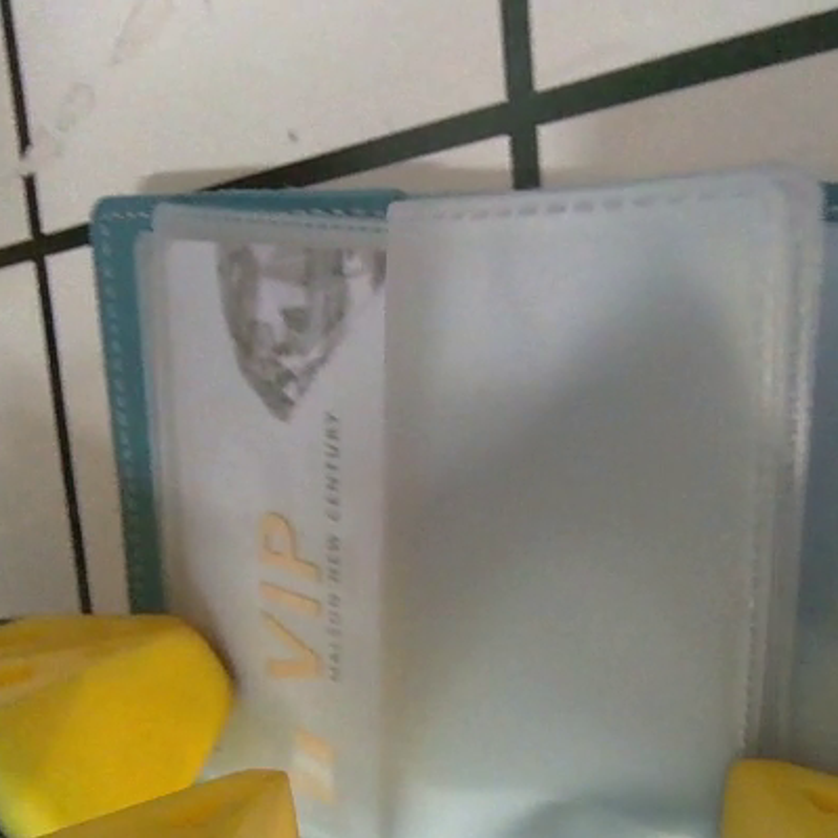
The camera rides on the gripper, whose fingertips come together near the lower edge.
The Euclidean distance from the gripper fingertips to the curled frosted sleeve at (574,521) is 3.4 cm.
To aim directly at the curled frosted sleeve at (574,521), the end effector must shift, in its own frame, up.
